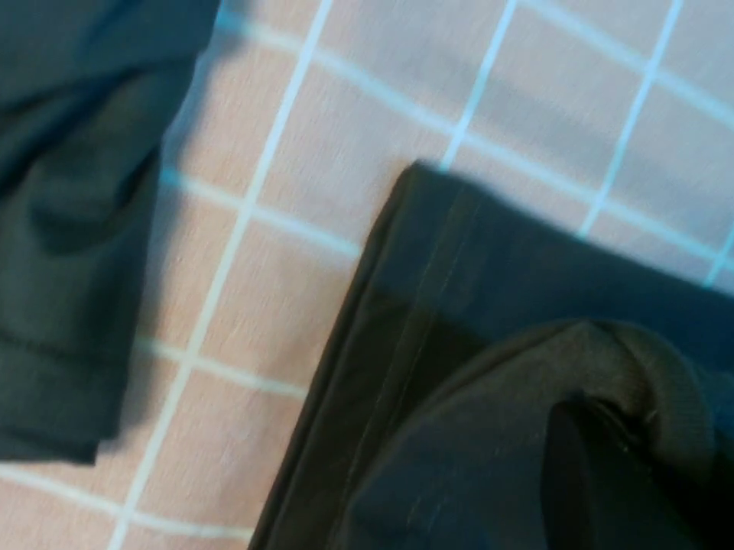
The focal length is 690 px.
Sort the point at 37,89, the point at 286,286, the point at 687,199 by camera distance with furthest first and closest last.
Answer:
the point at 687,199, the point at 286,286, the point at 37,89

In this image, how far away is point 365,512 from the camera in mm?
181

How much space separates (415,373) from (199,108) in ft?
0.29

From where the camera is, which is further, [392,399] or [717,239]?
[717,239]

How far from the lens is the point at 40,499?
169 mm

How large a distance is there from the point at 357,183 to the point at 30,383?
94 mm

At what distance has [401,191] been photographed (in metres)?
0.19

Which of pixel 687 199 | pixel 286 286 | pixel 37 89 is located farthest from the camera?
pixel 687 199

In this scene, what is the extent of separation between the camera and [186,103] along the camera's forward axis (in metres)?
0.17

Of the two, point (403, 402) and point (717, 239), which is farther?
point (717, 239)

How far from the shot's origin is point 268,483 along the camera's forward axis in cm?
18.7

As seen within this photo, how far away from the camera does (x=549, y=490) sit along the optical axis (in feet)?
0.38

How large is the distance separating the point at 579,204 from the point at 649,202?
0.081 ft

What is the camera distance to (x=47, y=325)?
154 mm

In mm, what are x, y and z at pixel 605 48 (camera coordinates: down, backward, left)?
(-67, -207, -70)

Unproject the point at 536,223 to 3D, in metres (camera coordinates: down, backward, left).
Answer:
(-0.015, -0.197, -0.048)

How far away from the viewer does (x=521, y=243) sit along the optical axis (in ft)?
0.63

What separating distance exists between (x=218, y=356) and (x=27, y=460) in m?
0.05

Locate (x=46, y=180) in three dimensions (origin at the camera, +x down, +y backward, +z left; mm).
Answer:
(-21, -153, 71)

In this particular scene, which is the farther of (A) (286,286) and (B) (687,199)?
(B) (687,199)

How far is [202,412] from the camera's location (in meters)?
0.18

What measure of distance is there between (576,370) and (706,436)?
0.02m

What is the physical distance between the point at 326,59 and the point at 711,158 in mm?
129
